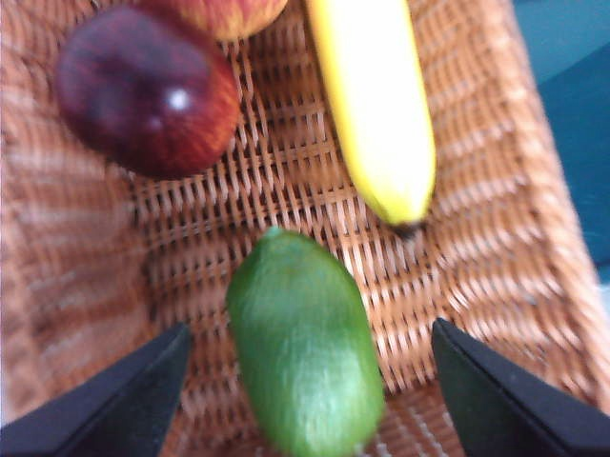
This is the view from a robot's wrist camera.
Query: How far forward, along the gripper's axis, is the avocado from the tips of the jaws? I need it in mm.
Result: 15 millimeters
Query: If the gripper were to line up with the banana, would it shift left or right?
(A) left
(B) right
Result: B
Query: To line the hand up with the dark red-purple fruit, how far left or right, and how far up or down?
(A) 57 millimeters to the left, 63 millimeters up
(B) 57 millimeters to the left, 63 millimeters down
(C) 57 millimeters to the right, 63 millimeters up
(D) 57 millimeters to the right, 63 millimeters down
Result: A
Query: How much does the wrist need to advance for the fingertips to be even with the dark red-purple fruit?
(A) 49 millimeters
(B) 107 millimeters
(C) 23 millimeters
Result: A
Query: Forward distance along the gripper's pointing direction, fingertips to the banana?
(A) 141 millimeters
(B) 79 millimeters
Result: B
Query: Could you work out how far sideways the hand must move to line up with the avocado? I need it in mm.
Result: 4 millimeters to the left
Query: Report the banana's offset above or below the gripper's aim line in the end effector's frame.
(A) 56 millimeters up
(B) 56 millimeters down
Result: A
